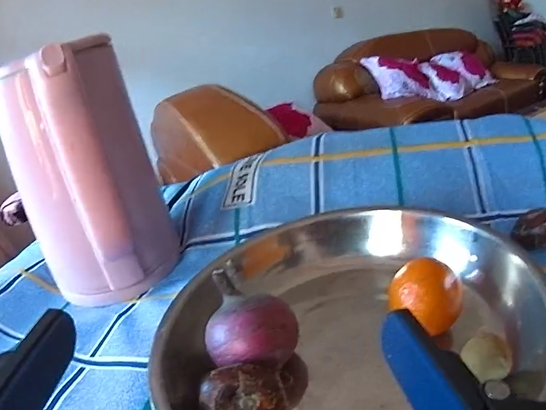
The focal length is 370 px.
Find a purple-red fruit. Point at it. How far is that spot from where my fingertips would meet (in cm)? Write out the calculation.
Where the fingertips would meet: at (226, 303), depth ≈ 13.1 cm
Purple-red fruit: at (252, 329), depth ≈ 18.4 cm
Ahead = object depth - fingertip depth = 18.4 - 13.1 = 5.3 cm
Right of the fingertips ≈ 1.4 cm
Down from the fingertips ≈ 2.9 cm
Total distance = √(ahead² + right² + down²) = √(5.3² + 1.4² + 2.9²) = 6.2 cm
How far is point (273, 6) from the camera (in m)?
2.345
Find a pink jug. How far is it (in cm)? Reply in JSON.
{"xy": [81, 169], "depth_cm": 22.1}
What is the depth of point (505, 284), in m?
0.178
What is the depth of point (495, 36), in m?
3.012
